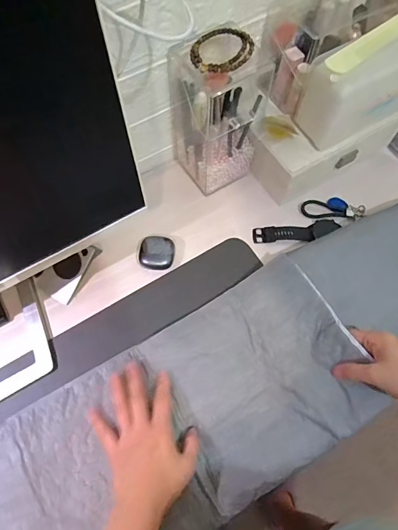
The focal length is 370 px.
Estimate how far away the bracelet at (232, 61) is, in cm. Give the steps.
Edges: (189, 50), (254, 50)
True size ≈ 7.5 cm
Apparent size = 254 - 189 = 65 px
Depth = focal length * true size / apparent size = 370 * 7.5 / 65 = 42.7 cm
